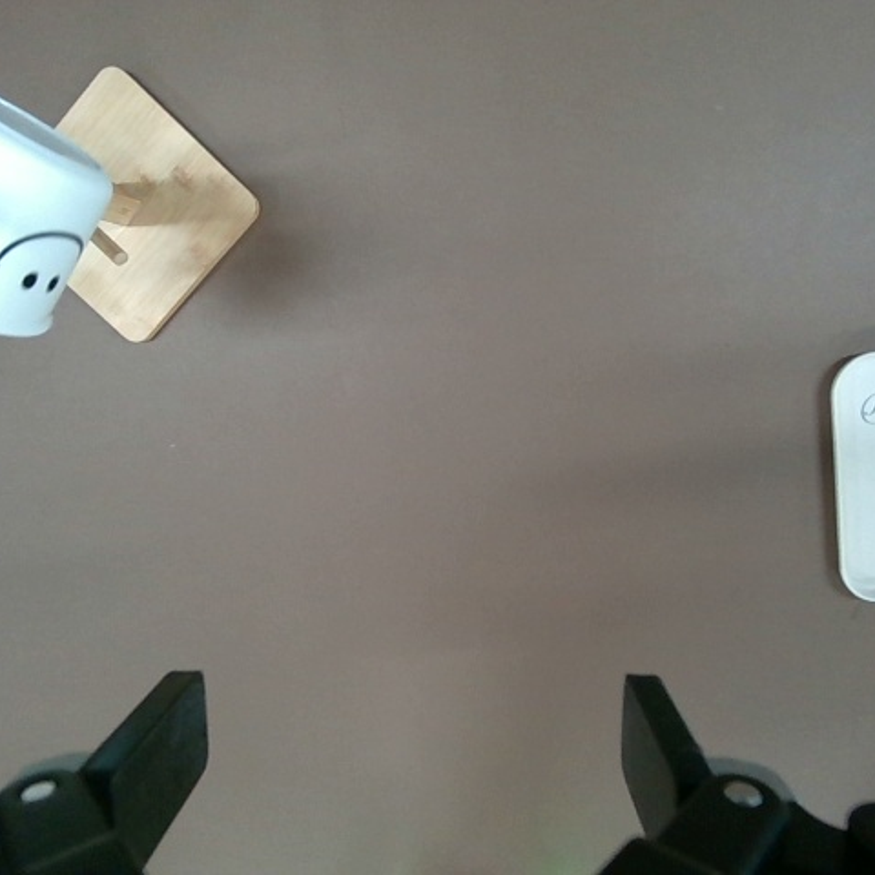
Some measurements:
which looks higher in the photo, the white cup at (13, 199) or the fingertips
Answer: The white cup at (13, 199).
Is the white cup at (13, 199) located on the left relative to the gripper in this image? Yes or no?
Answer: Yes.
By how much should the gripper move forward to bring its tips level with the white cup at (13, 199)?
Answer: 15.6 centimeters forward.
